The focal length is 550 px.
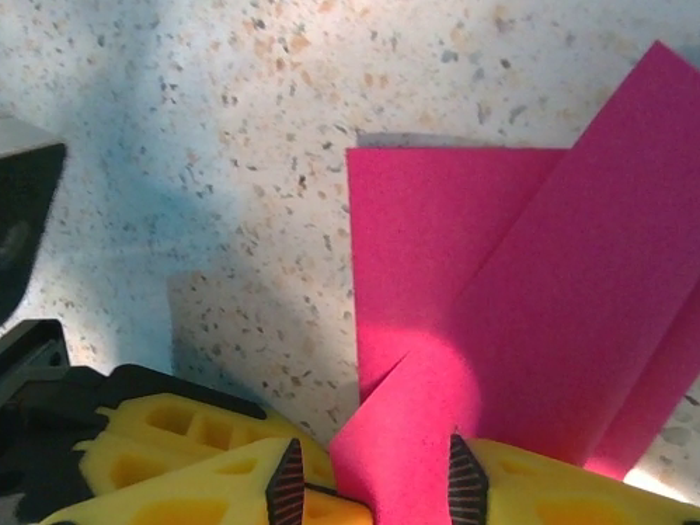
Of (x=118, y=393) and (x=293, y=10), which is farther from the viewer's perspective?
(x=118, y=393)

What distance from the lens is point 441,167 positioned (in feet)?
0.327

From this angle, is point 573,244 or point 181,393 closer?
point 573,244

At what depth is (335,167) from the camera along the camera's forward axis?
0.376 ft

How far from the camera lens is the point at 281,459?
0.081 metres

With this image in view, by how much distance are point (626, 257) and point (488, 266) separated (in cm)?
2.3

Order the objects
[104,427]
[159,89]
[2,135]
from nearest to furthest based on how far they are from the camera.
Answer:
[2,135] → [104,427] → [159,89]

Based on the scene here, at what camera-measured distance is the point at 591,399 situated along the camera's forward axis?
0.089 metres

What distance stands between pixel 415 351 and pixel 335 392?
0.098 feet

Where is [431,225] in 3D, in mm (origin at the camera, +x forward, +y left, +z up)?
(103, -15, 7)

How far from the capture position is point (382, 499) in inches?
4.83

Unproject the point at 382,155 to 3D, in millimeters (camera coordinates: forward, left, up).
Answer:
(106, -6, 21)

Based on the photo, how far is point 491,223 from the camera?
3.78 inches

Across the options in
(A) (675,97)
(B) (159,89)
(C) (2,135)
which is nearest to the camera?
(A) (675,97)

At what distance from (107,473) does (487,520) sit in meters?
0.077

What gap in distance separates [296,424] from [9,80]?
150 millimetres

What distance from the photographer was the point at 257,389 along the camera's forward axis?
0.149 metres

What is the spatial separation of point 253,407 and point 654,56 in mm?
117

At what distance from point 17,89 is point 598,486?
20.2 centimetres

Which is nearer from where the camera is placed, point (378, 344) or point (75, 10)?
point (378, 344)

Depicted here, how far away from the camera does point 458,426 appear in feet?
0.350

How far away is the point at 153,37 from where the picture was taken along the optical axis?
0.452ft

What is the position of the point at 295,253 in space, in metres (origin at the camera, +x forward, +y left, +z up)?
(0.128, 0.013, 0.002)
